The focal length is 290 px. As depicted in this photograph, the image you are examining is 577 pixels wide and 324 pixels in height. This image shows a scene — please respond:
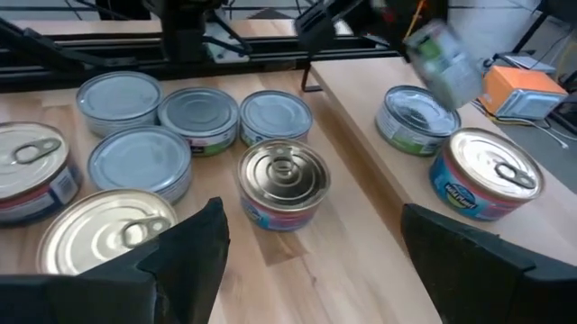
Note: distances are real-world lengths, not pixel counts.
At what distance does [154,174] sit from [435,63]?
0.859 feet

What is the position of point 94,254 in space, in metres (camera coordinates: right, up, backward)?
(-0.134, -0.061, -0.194)

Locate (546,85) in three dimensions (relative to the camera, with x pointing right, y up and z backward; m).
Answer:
(1.799, 0.551, -2.047)

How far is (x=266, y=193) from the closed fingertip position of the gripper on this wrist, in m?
0.15

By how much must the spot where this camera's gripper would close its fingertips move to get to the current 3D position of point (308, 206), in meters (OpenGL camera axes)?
(0.003, -0.018, -0.141)

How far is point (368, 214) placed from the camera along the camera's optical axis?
12.11 inches

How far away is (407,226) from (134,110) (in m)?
0.29

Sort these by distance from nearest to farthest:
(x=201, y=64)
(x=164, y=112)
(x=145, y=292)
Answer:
(x=145, y=292) → (x=164, y=112) → (x=201, y=64)

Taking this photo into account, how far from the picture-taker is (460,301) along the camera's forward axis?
0.07m

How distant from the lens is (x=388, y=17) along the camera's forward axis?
244 millimetres

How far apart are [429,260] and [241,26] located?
53.1 centimetres

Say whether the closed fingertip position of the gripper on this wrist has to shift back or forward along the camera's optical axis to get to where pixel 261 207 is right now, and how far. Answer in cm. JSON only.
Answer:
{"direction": "forward", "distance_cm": 14.0}

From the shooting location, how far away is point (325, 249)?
0.27 meters

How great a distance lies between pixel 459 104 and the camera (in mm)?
265

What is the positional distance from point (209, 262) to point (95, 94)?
308mm

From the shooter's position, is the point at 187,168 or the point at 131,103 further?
the point at 131,103

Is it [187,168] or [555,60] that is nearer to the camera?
[187,168]

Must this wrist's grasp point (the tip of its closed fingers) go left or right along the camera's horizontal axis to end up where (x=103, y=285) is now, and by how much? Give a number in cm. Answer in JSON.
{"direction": "left", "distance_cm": 3.9}

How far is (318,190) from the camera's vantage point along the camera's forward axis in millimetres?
263

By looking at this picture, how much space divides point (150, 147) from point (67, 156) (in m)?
0.06

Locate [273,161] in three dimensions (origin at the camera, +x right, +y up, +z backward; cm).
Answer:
(-1.8, 0.2, -27.8)

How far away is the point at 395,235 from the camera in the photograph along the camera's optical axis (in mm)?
296

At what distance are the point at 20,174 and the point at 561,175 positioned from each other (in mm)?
2381

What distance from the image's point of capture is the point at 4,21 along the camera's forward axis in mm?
291

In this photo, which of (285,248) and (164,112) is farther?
(164,112)

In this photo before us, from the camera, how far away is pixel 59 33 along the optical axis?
40.6cm

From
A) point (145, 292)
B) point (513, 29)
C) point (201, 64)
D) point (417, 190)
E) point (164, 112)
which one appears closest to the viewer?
point (145, 292)
